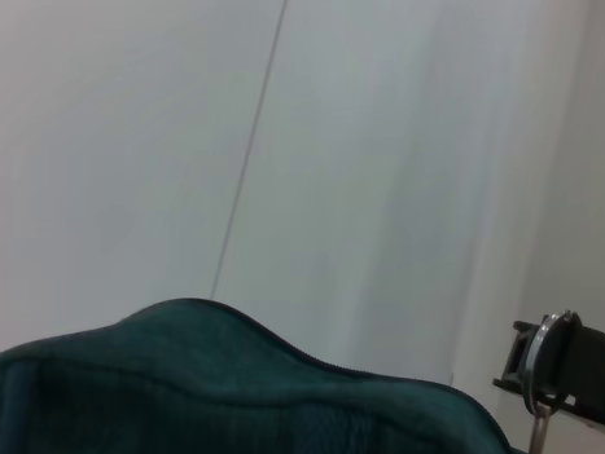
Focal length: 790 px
Operator: Is pixel [421, 365] more distant from the camera than 0.6 meters?
1) No
2) Yes
Robot: 2)
Operator: Let me know the depth of pixel [487, 195].
1) 0.33 meters
2) 0.63 meters
3) 1.20 meters
Robot: 3)
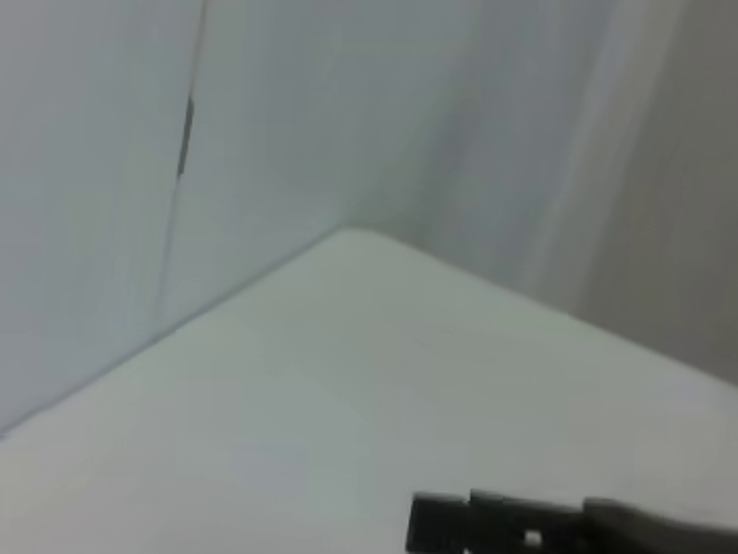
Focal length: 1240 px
Operator: Is pixel [117, 240] more distant from the camera than 0.27 meters?
1) No
2) Yes
Robot: 2)
Operator: Let me know the depth of pixel [387, 465].
1) 0.29 meters
2) 0.63 meters
Robot: 2)
